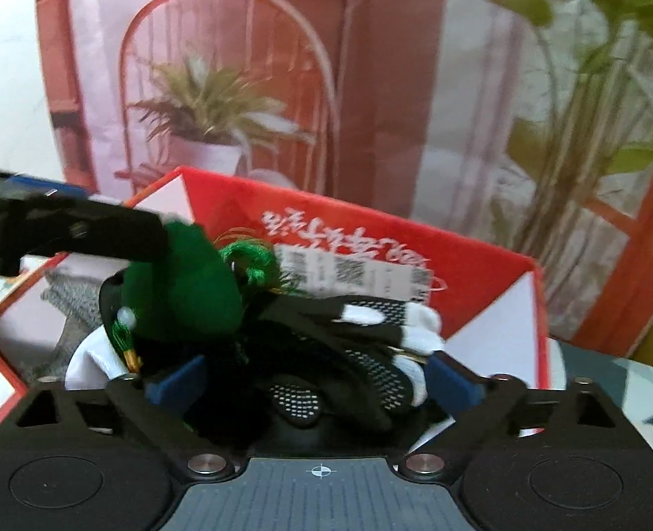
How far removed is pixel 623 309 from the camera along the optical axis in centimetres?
38.1

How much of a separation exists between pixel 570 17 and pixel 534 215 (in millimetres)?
236

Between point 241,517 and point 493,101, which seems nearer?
point 241,517

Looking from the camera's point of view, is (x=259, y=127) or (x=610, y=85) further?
(x=259, y=127)

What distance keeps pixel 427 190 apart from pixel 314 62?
0.686 ft

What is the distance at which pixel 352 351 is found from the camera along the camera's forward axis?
180 millimetres

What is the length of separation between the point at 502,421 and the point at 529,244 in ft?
1.349

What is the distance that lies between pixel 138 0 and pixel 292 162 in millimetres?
376

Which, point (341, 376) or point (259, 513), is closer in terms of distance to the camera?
point (259, 513)

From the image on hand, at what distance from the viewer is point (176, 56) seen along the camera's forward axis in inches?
17.84

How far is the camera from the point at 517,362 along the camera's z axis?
186 mm

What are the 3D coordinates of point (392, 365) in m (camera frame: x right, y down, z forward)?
(0.033, 0.049, 0.176)

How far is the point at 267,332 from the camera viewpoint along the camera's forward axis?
18.0 cm

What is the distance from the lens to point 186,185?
31.0cm

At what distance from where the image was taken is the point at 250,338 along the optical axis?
0.181 m

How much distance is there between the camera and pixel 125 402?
0.072 metres

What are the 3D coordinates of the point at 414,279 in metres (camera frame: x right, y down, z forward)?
(0.066, 0.010, 0.274)

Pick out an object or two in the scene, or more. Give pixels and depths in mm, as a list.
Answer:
- barcode label [354, 271]: 291 mm
